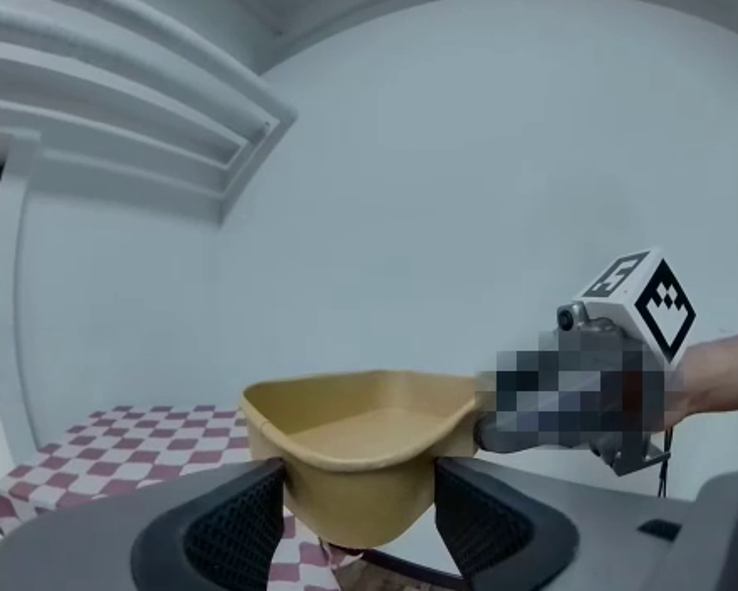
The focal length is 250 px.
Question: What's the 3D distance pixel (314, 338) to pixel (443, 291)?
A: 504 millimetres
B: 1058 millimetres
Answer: A

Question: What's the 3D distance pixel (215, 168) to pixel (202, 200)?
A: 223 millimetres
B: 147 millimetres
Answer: A

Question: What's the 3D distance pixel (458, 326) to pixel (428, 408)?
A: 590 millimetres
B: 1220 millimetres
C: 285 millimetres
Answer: A

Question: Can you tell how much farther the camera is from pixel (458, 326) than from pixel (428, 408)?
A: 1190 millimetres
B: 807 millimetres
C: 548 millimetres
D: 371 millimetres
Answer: C

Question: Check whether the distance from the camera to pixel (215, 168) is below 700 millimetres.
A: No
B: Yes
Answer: A

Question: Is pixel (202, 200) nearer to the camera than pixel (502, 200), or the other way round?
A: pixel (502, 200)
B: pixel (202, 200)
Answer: A

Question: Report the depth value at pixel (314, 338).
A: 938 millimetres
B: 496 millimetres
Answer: A

